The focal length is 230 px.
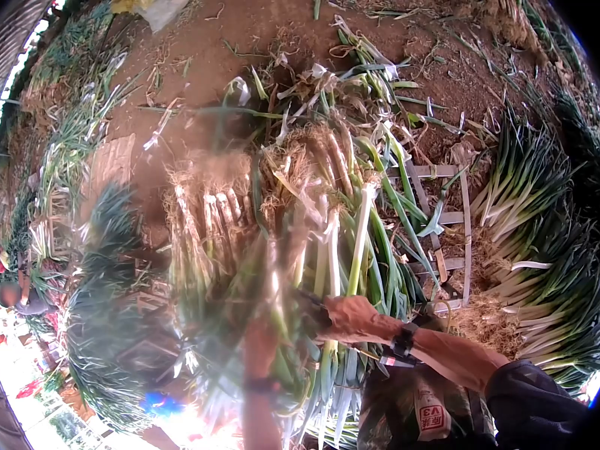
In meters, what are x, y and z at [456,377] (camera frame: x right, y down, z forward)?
(0.239, 0.219, 0.225)

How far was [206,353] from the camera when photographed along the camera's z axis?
1.771ft

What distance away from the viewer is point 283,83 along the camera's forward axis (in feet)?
3.34

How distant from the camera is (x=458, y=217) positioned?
0.71 metres

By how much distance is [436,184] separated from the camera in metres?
0.95

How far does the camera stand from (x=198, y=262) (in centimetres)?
61.9

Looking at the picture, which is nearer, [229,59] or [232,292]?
[232,292]

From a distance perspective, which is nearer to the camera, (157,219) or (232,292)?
(232,292)

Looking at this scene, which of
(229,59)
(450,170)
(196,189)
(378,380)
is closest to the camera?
(378,380)

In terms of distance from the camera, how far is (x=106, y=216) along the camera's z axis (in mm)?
1140

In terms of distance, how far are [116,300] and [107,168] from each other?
98.2 cm

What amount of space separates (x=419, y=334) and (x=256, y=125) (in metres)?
1.06

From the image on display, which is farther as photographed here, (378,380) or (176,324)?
(176,324)

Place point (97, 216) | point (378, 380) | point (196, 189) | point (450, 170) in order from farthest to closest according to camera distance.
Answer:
1. point (97, 216)
2. point (450, 170)
3. point (196, 189)
4. point (378, 380)

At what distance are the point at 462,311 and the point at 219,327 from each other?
3.348 feet

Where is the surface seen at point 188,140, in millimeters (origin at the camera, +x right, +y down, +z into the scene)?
(-598, -471, 1098)

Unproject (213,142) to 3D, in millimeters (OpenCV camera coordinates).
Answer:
(-428, -419, 1058)

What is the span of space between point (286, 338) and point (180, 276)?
475 mm

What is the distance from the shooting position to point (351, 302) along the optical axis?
16.18 inches

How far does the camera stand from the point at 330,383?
19.60 inches

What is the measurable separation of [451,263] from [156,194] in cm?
149.8

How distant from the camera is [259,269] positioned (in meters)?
0.60

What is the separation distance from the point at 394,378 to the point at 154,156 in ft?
5.02
